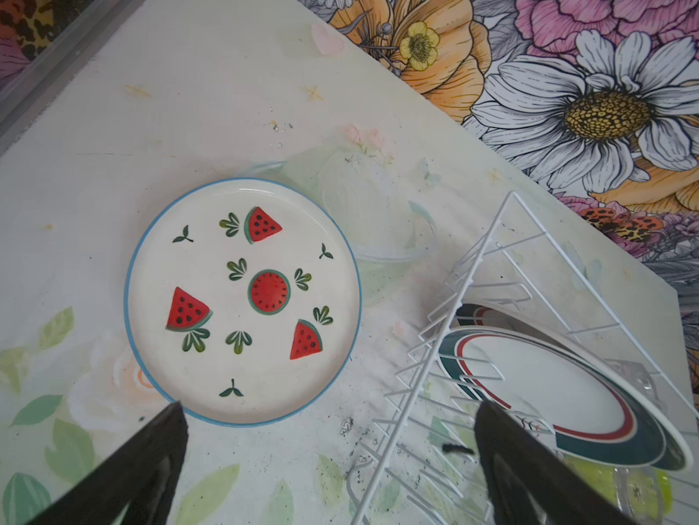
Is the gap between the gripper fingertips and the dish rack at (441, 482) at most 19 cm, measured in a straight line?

No.

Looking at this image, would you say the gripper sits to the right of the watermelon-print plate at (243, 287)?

Yes.

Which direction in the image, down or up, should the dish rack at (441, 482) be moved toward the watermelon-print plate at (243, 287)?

Up.

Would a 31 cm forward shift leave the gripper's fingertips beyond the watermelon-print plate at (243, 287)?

Yes.

